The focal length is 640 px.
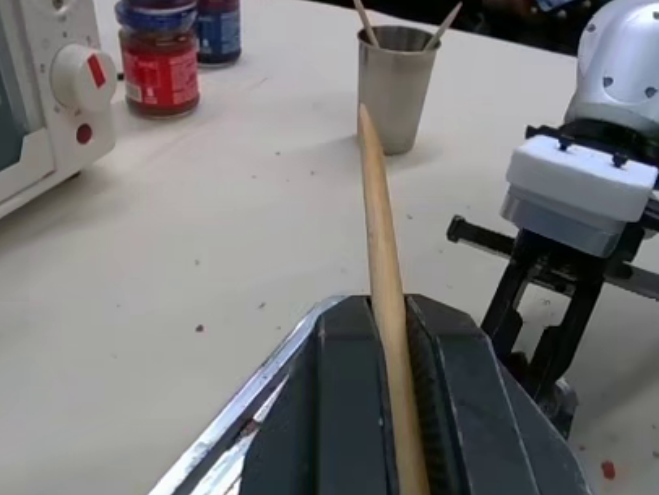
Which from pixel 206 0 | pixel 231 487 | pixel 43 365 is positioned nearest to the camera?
pixel 231 487

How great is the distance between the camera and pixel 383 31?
50.3 cm

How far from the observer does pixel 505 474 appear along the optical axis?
6.2cm

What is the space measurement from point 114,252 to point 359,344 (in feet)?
1.15

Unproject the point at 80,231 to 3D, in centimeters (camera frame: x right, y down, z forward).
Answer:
(-16.0, -1.0, 41.2)

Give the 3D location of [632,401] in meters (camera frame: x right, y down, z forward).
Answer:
(0.158, 0.081, 0.327)

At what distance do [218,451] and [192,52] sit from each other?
14.25 inches

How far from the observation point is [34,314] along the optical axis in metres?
0.35

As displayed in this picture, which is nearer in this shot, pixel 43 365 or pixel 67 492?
pixel 67 492

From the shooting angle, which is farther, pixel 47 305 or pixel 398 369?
pixel 47 305

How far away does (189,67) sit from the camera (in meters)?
0.53

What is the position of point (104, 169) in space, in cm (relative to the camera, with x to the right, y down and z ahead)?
(-16.4, -5.7, 47.2)

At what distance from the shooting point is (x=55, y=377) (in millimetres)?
314

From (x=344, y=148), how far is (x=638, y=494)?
0.34 m

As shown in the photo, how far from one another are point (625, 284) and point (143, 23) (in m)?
0.39

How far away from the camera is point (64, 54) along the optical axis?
0.37 m

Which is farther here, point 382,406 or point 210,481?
point 210,481

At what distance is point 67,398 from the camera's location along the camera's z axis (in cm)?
30.3

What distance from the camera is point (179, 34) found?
510 millimetres

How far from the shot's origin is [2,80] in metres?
0.35

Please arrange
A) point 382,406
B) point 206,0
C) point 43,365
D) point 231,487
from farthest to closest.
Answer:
point 206,0 > point 43,365 > point 231,487 > point 382,406

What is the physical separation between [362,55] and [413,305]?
422mm

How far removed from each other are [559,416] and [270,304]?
165 millimetres
